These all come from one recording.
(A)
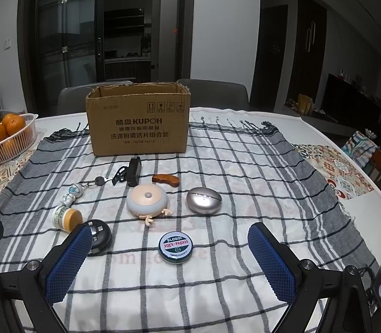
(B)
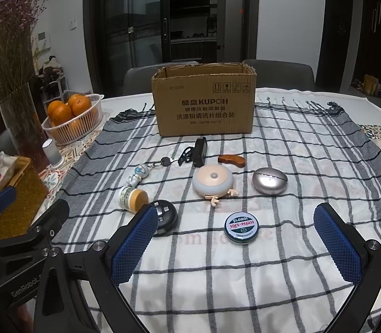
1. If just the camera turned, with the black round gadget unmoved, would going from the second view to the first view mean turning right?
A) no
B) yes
B
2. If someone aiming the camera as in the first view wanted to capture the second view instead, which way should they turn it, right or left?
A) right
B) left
B
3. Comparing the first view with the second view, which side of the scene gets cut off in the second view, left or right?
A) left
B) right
B
